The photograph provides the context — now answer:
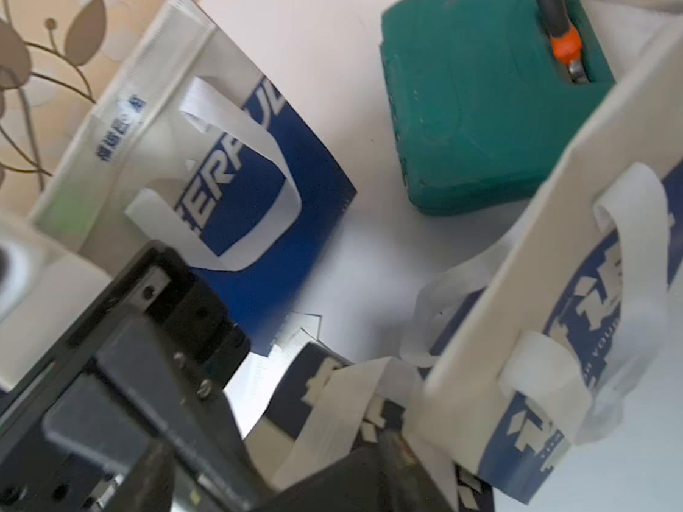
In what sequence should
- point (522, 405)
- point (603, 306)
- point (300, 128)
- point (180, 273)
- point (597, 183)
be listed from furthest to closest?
1. point (300, 128)
2. point (603, 306)
3. point (522, 405)
4. point (597, 183)
5. point (180, 273)

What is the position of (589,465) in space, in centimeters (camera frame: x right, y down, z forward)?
(18.8, 15.2, 37.4)

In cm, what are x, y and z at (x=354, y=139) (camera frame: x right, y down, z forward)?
(1.2, -13.1, 49.6)

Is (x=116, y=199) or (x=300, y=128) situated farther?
(x=300, y=128)

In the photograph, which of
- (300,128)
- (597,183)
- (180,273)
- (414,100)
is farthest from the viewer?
(414,100)

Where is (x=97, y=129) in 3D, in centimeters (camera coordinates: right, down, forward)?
(-15.6, -7.5, 23.3)

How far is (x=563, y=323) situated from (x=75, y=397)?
8.93 inches

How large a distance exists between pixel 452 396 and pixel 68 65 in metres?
0.71

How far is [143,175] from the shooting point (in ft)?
0.80

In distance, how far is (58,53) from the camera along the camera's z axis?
0.55 meters

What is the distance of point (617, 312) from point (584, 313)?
3.7 centimetres

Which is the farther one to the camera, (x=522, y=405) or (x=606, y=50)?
(x=606, y=50)

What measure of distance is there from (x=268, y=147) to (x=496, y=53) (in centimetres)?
26.0

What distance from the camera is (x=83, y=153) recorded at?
233mm

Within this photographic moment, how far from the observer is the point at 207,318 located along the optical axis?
0.592ft

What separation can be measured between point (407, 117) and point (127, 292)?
0.34 m

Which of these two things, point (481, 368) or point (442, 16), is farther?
point (442, 16)

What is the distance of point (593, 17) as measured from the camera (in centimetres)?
47.7

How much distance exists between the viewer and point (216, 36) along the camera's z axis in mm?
238

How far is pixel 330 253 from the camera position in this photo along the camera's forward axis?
1.519 feet

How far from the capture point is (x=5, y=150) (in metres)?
0.55

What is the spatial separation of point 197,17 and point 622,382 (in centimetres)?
32.9

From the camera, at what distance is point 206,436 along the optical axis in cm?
12.4
